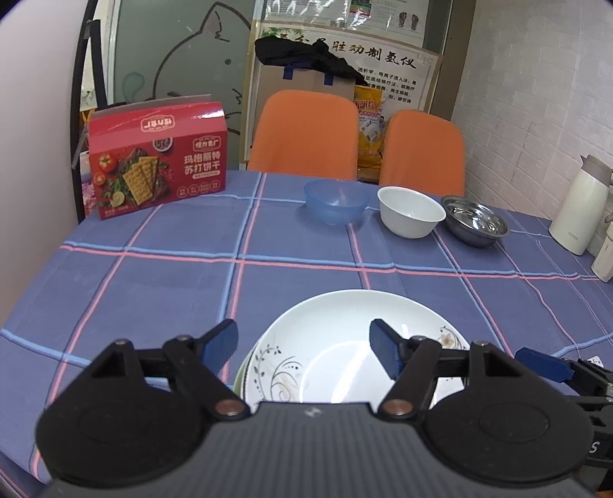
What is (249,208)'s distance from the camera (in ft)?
1.405

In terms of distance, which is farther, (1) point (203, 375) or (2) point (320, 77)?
(2) point (320, 77)

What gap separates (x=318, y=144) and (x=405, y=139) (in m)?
0.325

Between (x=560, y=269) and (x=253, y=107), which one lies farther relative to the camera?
(x=253, y=107)

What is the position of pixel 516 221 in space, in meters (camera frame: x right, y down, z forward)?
(0.493, -0.081, 0.577)

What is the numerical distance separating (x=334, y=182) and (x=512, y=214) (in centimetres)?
51.1

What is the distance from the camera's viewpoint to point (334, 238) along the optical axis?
1.294 feet

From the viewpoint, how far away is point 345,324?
21.6cm

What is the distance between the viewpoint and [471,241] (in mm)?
429

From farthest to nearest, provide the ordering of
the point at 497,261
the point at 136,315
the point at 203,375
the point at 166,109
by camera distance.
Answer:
the point at 497,261, the point at 166,109, the point at 136,315, the point at 203,375

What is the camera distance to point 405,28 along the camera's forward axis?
1.008 m

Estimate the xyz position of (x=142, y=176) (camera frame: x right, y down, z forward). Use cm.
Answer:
(-26.0, -11.6, 35.7)

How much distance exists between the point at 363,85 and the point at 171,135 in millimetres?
1018

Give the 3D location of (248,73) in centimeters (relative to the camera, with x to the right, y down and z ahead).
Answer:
(-32.4, -86.0, 113.2)

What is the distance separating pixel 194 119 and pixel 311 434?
45.0cm

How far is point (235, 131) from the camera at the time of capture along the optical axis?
4.432ft

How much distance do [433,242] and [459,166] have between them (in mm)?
756

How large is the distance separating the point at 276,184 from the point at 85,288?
370 millimetres

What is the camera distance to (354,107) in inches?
34.24

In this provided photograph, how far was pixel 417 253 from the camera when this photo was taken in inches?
15.53

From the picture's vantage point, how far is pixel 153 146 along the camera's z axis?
0.345 metres

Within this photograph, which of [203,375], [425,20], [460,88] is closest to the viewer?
[203,375]

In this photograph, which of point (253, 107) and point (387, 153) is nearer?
point (387, 153)
